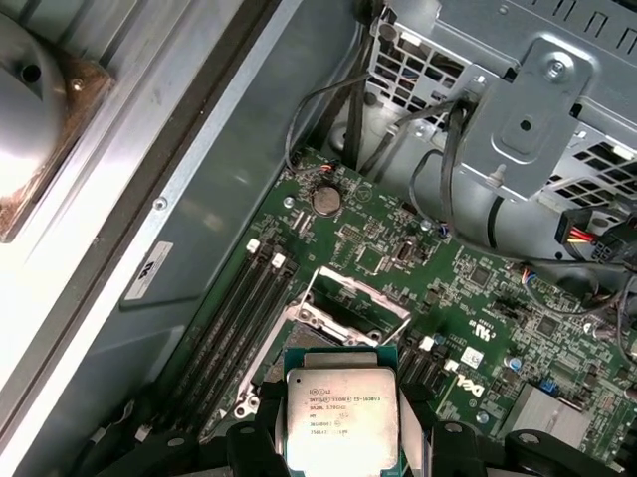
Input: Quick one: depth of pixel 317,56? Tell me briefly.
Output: Roughly 23.4 cm from the viewpoint.
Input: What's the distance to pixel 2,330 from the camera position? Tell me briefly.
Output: The depth is 30.6 cm.
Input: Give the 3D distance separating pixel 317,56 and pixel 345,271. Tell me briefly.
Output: Estimated: 14.4 cm.
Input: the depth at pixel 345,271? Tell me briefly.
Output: That's 28.6 cm.
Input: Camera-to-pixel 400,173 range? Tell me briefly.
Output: It's roughly 30.5 cm from the lens.
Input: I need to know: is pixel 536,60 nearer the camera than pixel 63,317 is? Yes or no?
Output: no
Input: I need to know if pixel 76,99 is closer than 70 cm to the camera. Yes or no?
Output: yes
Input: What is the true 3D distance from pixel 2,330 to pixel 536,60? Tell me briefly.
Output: They're about 41.4 cm apart.
